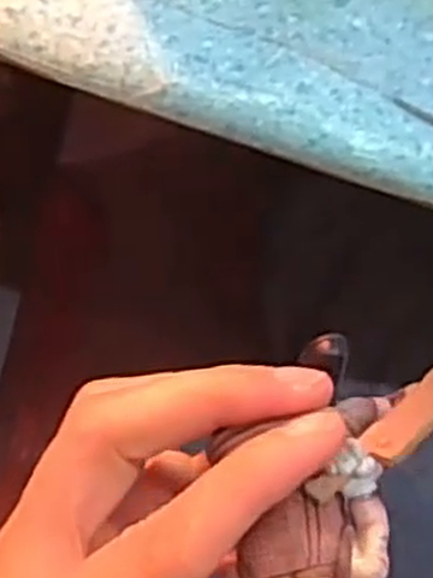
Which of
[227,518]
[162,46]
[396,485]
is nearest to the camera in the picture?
[227,518]

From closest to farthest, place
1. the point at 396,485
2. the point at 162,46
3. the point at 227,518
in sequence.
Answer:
1. the point at 227,518
2. the point at 162,46
3. the point at 396,485

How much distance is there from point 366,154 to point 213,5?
0.058 meters

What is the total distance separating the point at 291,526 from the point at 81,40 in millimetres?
148

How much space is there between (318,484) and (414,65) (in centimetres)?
13.9

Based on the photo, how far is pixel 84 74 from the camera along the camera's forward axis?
25.8cm

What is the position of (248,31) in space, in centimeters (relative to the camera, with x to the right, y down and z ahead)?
(0.9, -7.0, 26.2)

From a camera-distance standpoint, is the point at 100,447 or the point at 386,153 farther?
the point at 386,153

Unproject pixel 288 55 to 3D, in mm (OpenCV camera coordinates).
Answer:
(20, -64, 263)

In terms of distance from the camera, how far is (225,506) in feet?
0.557

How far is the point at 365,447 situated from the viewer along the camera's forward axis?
0.583 feet

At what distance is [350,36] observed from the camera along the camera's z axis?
265 mm

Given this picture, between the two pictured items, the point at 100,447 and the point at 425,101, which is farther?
the point at 425,101

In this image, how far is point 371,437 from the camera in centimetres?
17.9

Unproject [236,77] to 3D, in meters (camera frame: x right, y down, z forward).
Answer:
(0.005, -0.058, 0.262)

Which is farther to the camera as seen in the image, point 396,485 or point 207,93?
point 396,485

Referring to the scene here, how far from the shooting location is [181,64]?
0.260m

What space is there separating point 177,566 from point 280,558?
19 mm

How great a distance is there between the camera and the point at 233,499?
170 millimetres

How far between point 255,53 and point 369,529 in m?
0.141

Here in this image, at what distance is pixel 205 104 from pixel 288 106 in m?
0.023

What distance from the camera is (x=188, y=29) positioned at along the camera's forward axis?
0.260 m

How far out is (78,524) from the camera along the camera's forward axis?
186mm
